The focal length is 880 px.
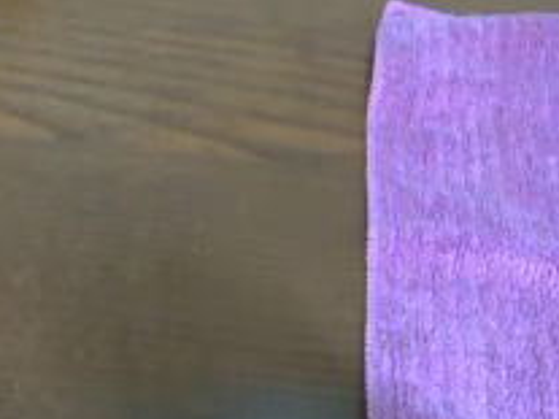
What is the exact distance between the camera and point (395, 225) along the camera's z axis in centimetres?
31.0

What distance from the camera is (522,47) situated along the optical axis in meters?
0.389

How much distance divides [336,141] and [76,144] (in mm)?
98

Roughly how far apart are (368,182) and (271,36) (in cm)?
8.9

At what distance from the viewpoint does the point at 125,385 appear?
9.95 inches

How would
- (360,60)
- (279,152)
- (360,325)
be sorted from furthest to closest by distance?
1. (360,60)
2. (279,152)
3. (360,325)

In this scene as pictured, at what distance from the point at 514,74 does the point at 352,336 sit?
15.8 cm

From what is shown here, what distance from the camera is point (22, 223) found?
0.285 m

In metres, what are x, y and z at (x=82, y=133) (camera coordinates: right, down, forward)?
(-0.073, -0.028, 0.316)

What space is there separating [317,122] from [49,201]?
4.29 inches

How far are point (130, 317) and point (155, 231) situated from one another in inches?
1.39

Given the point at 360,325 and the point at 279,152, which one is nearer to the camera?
the point at 360,325

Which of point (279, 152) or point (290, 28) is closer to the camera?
point (279, 152)

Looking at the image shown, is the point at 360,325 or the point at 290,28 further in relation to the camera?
the point at 290,28

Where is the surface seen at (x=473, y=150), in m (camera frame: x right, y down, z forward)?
(0.073, -0.023, 0.343)

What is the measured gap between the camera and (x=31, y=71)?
334mm

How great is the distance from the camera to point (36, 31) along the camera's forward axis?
351 millimetres

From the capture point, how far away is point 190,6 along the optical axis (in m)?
0.380

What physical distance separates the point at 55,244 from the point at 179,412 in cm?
7.1

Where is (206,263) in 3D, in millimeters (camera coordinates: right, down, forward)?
(-25, 17, 287)

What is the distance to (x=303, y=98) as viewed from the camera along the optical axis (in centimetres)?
35.1

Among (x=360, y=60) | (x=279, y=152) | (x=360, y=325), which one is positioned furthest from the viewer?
(x=360, y=60)

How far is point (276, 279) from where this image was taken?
288 millimetres
